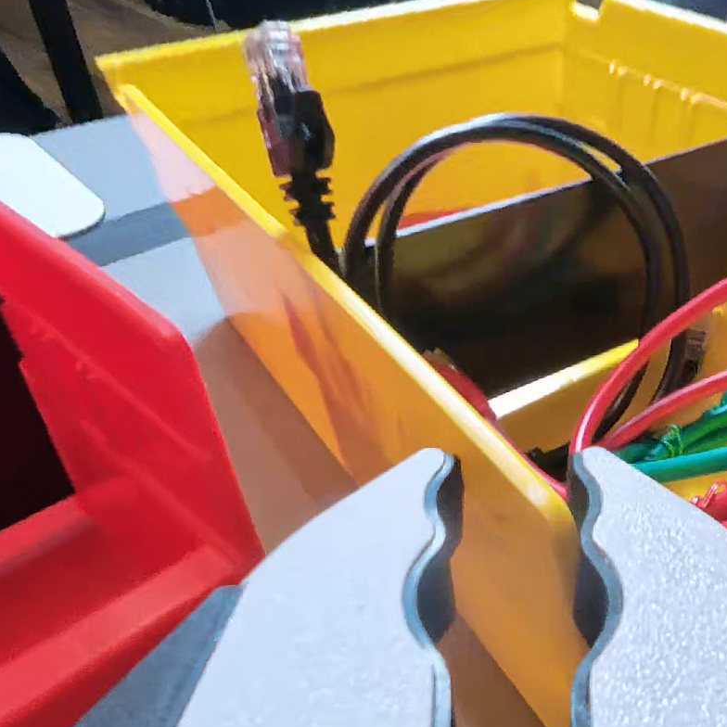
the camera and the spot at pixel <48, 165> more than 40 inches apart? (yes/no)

no

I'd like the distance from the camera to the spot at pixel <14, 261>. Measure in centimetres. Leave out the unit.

21.4

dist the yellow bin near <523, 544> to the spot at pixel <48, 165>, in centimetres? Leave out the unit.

46.2

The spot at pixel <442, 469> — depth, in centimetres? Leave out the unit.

11.7

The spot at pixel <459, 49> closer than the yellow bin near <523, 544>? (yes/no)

no

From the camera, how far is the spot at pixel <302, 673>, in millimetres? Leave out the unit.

79

